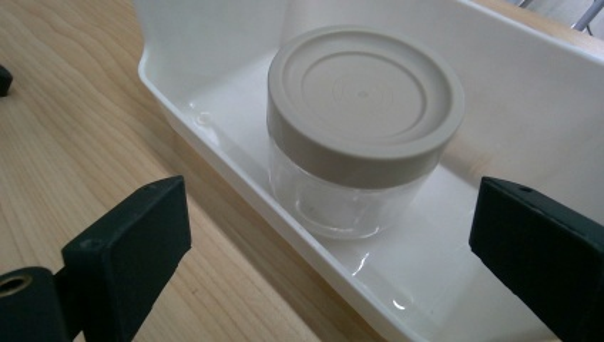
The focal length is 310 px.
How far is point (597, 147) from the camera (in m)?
0.153
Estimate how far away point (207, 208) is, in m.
0.189
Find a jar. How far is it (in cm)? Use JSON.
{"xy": [365, 110], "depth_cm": 11.9}
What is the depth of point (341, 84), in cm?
12.6
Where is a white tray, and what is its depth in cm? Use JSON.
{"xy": [409, 275], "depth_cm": 17.1}
